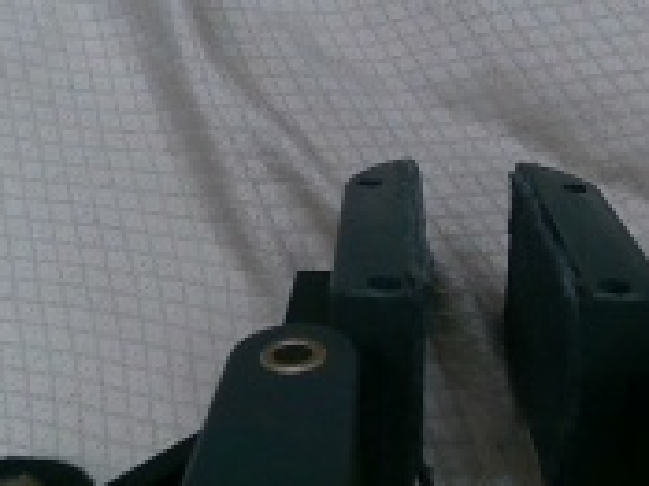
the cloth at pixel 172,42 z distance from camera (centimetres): 13
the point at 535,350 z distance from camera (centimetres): 8
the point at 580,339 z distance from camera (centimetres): 7
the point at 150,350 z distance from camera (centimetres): 11
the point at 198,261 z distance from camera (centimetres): 12
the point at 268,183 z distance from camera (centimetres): 12
